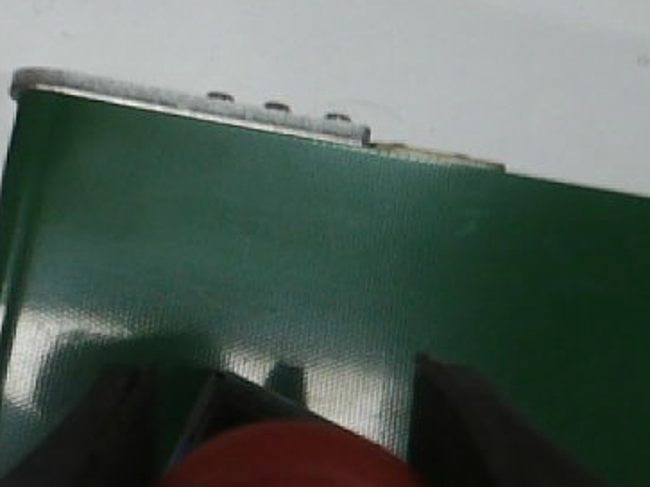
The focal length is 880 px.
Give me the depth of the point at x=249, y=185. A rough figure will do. 8 in
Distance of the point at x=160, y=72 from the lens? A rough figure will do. 10 in
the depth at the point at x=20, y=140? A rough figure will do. 7 in
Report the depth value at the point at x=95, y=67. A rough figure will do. 10 in
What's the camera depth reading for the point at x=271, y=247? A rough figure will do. 8 in
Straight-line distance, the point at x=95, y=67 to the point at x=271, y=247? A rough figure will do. 4 in
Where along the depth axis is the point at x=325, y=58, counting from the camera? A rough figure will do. 11 in
